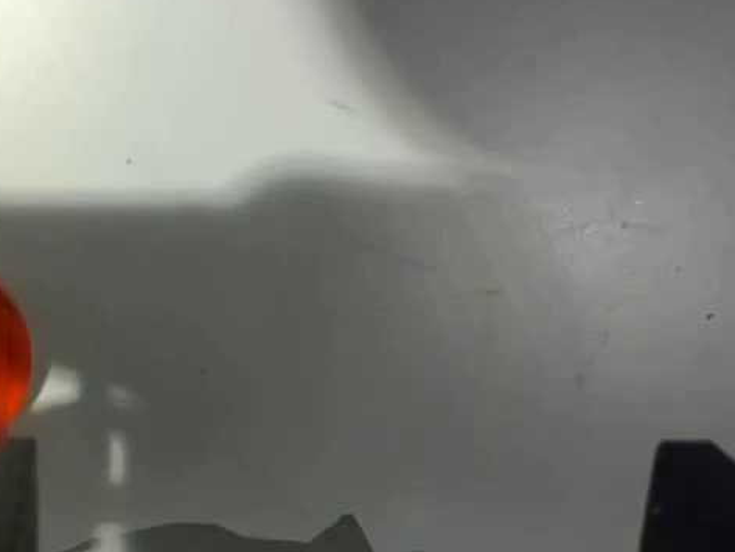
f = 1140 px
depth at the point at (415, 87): 343 millimeters.
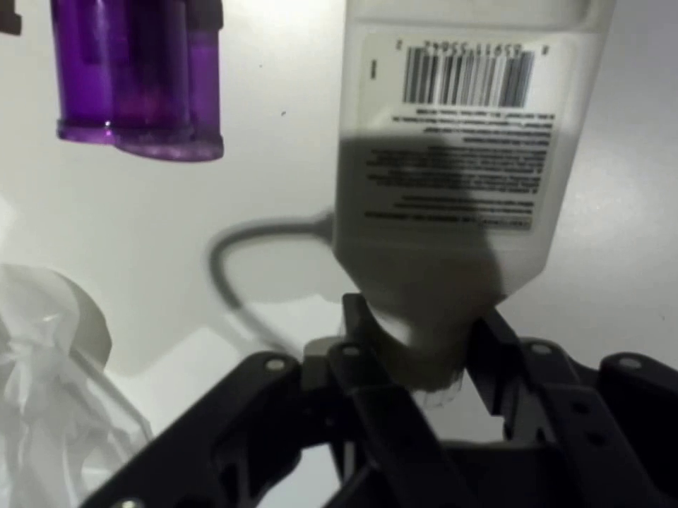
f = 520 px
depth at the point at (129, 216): 216 millimeters.
